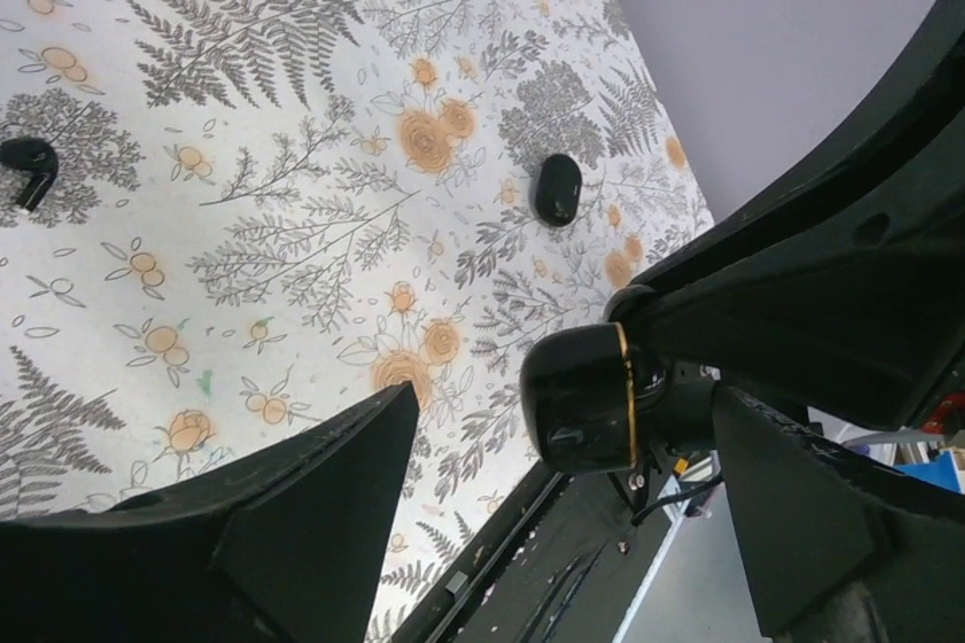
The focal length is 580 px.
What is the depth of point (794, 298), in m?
0.14
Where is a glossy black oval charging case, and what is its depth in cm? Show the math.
Location: (560, 174)
Opposite edges: (536, 185), (579, 194)
Apparent size = √((579 − 536)² + (194 − 185)²) = 44 px
Actual size ≈ 3.7 cm
Depth = focal length × actual size ÷ apparent size = 580 × 3.7 ÷ 44 = 48.8 cm
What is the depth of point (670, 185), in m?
0.66
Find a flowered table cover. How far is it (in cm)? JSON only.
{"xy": [284, 253], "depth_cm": 31.5}
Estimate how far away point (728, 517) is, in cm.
60.9
